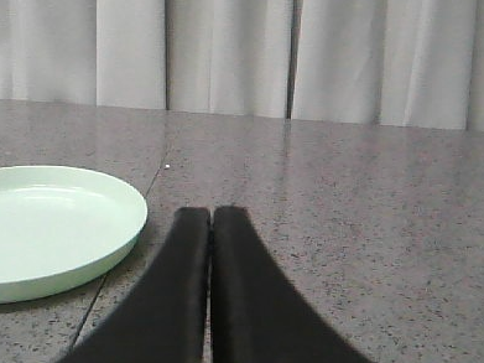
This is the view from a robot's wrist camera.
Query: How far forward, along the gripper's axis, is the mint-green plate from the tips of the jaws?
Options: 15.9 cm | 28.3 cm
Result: 28.3 cm
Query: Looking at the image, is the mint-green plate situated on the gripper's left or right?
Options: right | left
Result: left
